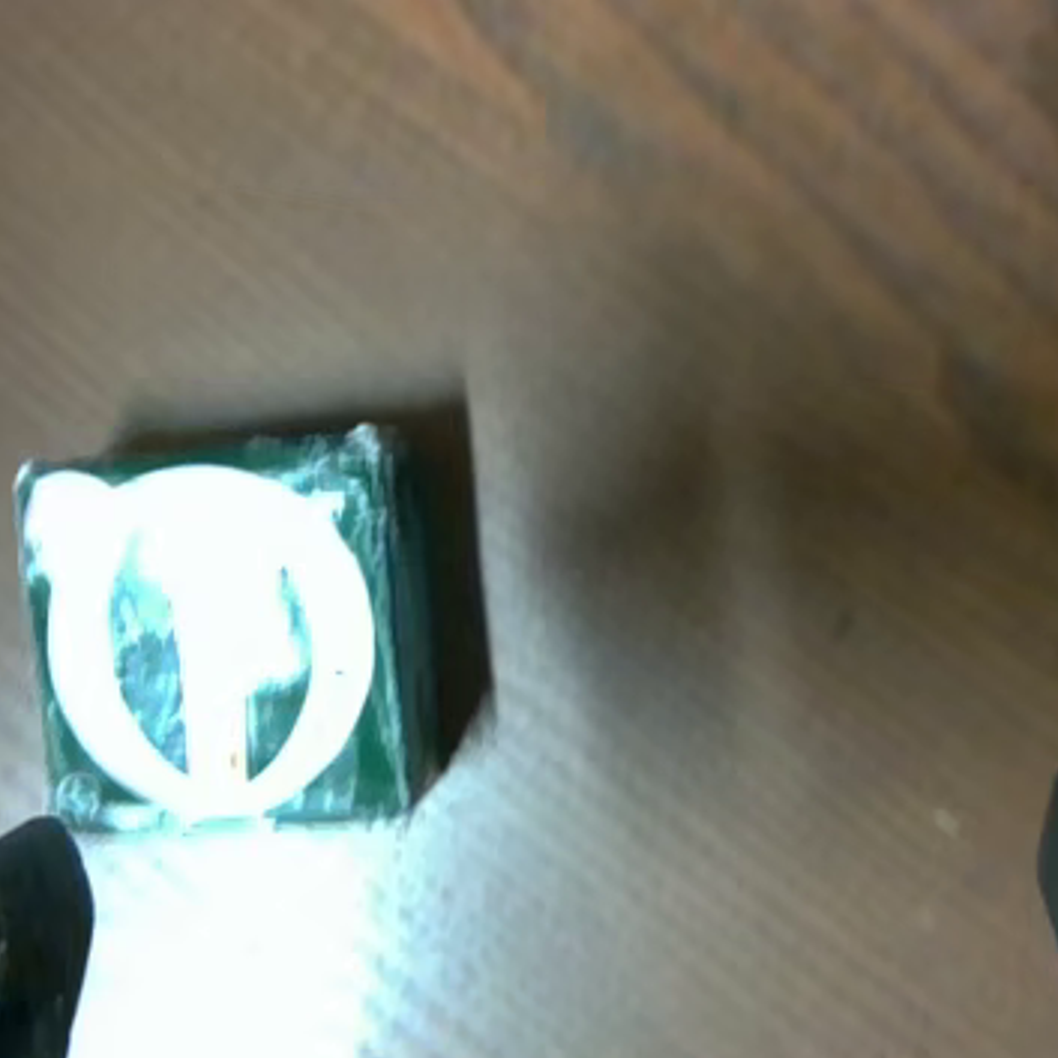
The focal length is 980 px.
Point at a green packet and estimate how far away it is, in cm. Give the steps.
Pixel: (223, 573)
Opposite edges: (40, 659), (425, 616)
Span in the image = sqrt((425 - 40)^2 + (659 - 616)^2) = 387 px
True span ≈ 6.4 cm
Distance from the camera = focal length * true span / span in the image = 980 * 6.4 / 387 = 16.2 cm
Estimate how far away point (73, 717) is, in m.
0.159
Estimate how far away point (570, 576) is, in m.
0.171
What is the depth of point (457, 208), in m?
0.169
